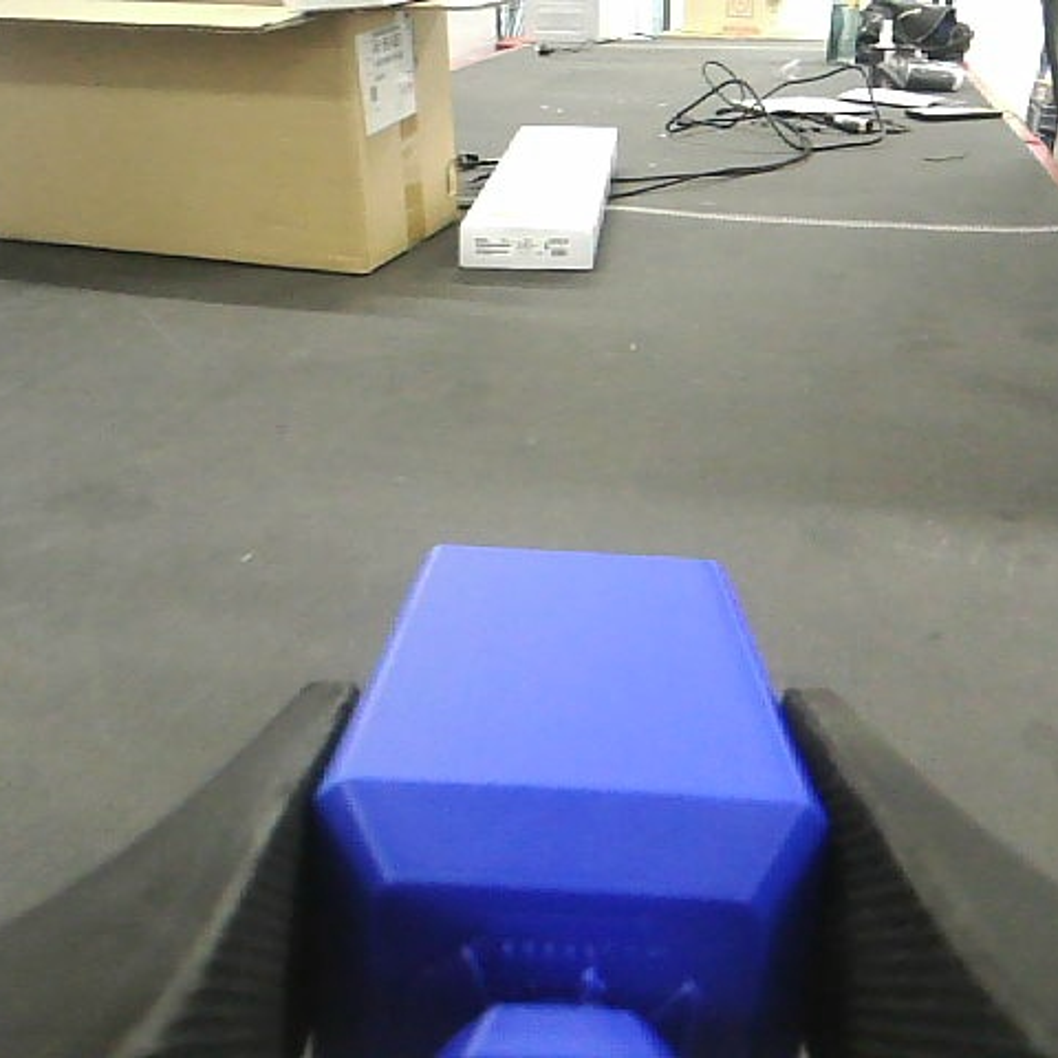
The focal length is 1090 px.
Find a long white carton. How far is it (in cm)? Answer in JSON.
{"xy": [538, 195], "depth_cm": 122.6}
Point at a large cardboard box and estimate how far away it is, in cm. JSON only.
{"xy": [201, 142], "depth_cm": 108.7}
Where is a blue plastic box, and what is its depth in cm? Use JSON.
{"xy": [571, 816], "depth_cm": 9.4}
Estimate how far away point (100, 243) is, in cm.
117.9
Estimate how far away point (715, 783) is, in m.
0.10
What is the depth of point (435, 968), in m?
0.09
